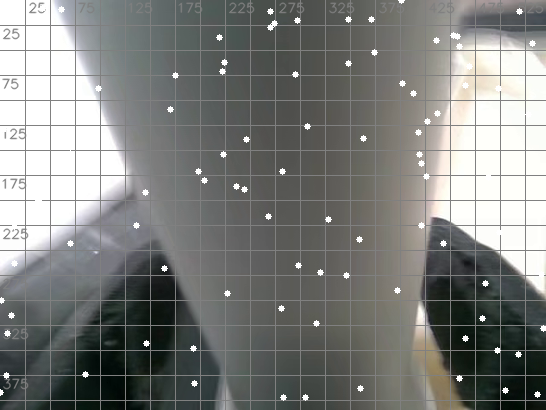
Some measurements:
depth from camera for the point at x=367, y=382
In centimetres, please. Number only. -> 6.9
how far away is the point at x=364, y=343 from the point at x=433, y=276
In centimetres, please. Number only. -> 2.4
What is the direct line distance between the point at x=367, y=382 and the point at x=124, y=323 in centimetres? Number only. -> 4.8
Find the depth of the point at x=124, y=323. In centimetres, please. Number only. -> 6.2
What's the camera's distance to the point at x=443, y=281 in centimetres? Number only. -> 7.3
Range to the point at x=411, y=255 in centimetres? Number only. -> 6.3
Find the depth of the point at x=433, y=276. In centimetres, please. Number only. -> 7.6
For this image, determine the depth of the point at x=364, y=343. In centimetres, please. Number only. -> 6.4
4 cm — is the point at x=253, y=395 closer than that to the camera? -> nope
